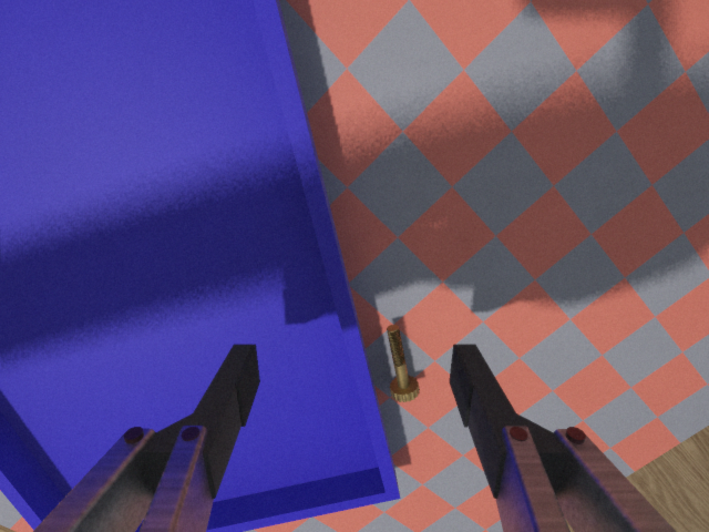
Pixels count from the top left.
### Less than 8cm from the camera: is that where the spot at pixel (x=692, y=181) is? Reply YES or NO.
NO.

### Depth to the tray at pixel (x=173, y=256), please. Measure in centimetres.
Approximately 16.7cm.

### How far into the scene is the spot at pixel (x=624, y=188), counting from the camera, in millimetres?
Approximately 171mm.

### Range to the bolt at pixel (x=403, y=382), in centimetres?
Approximately 19.1cm.

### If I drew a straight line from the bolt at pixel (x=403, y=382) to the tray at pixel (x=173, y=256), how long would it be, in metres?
Approximately 0.120m.

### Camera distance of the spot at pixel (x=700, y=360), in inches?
Approximately 8.3in.

